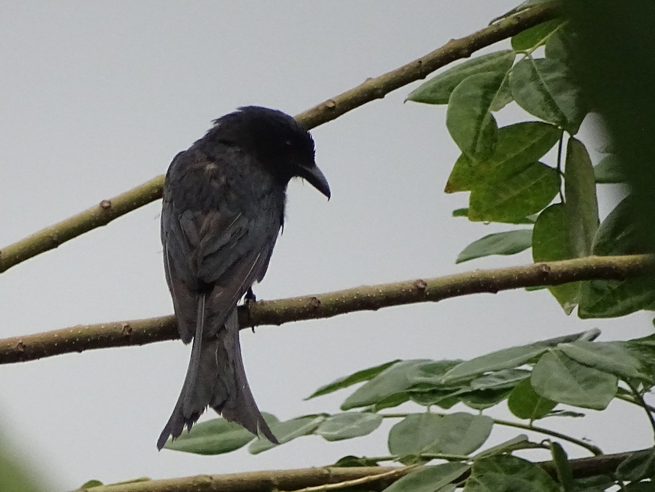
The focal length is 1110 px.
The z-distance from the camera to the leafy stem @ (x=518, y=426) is 689 mm.
